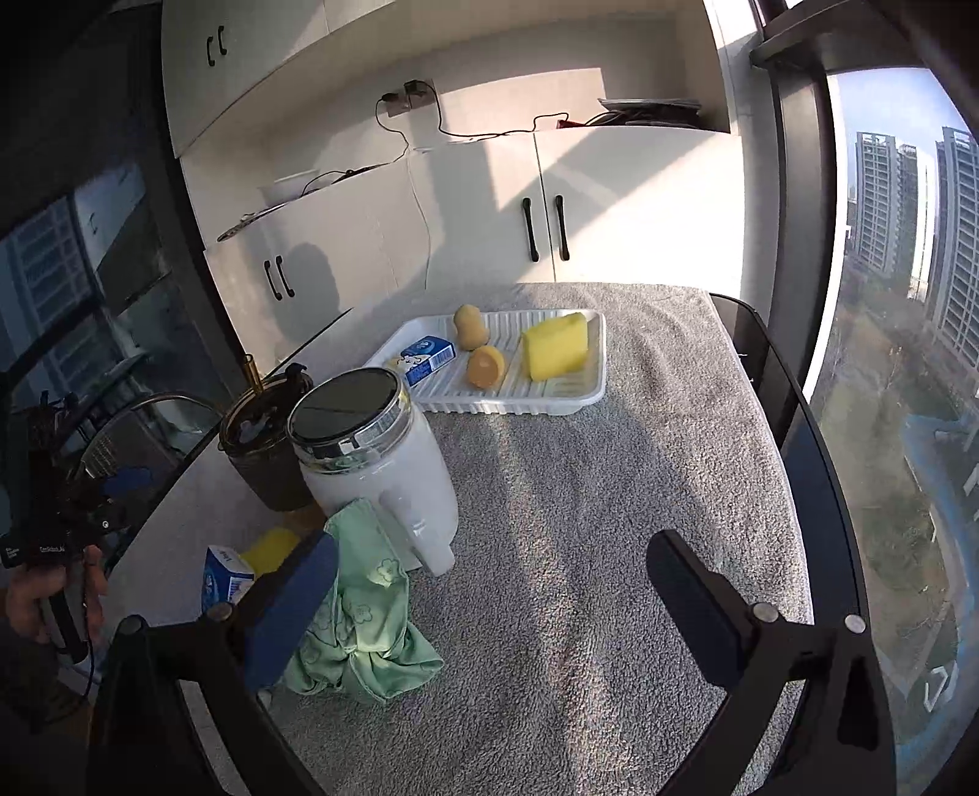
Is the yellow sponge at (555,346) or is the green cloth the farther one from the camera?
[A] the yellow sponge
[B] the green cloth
A

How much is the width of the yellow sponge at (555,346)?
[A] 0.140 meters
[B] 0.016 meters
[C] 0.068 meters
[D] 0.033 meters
C

